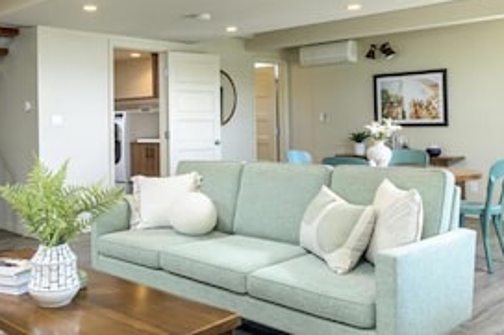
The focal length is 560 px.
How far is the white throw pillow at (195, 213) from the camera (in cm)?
357.6
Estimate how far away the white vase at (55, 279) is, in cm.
215.2
